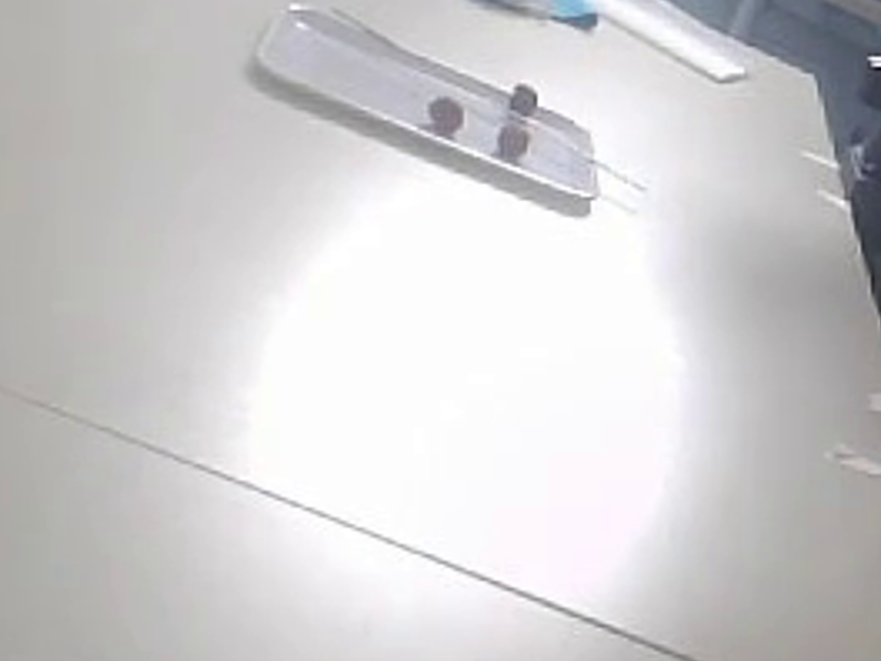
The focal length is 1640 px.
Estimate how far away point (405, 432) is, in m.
0.882
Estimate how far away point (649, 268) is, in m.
1.278
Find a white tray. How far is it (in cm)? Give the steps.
Location: (322, 55)
Opposite edges: (267, 28), (596, 176)
Size in the image = sqrt((596 - 267)^2 + (176 - 28)^2) = 361 px
Actual size ≈ 29.3 cm
Depth = focal length * actual size / size in the image = 1640 * 29.3 / 361 = 133.1 cm
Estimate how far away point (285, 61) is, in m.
1.292
